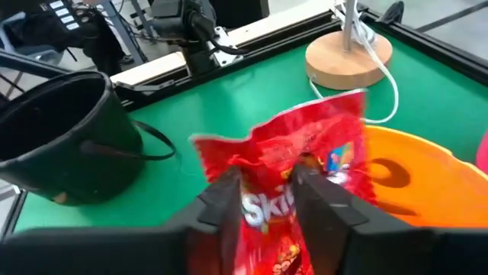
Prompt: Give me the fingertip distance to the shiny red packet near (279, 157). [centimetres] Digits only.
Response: 1.1

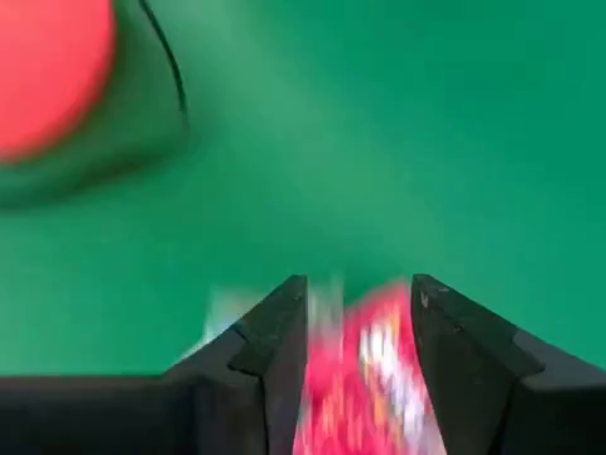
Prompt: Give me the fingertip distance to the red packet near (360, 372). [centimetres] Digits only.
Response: 9.3

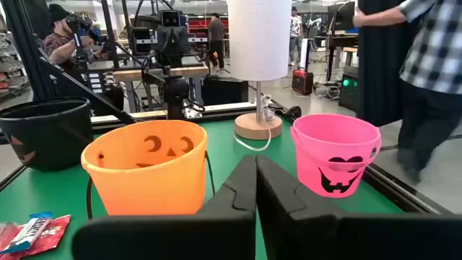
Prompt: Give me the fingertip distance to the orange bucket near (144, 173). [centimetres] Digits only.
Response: 20.7

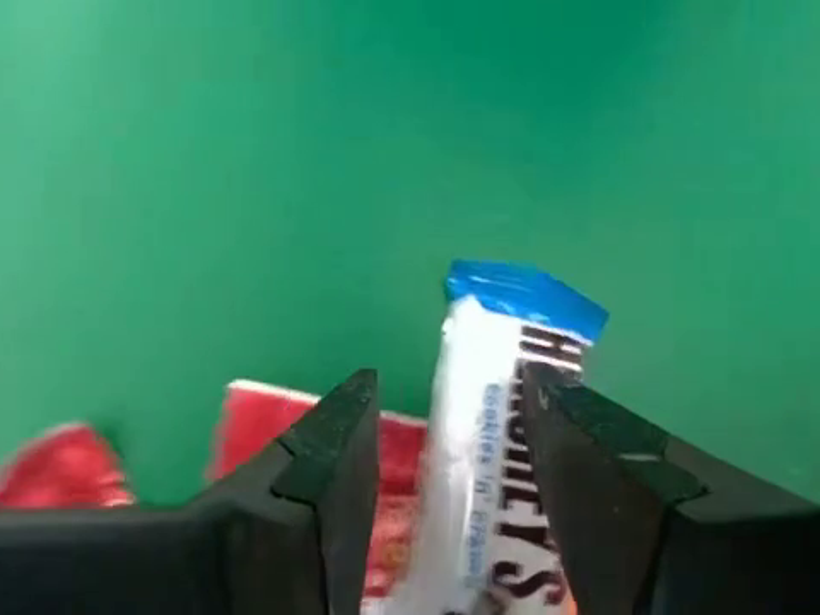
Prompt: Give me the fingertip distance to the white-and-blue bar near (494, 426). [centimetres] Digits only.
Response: 1.2

